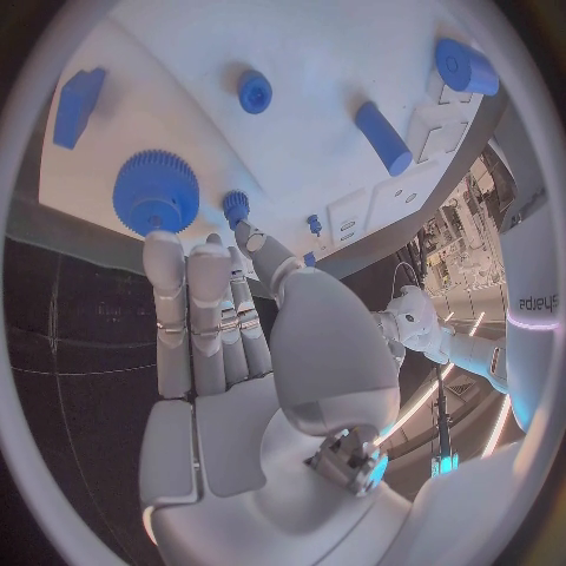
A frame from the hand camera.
Give the pixel coordinates of a blue gear. -> x=157, y=192
Is a desk in the frame? -> Yes
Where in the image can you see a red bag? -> The camera can't see the red bag from here.
